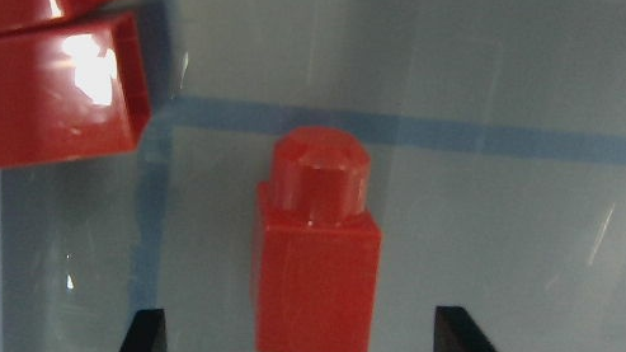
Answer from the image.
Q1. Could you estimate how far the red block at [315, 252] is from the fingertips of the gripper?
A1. The distance from the fingertips to the red block at [315, 252] is 0.026 m.

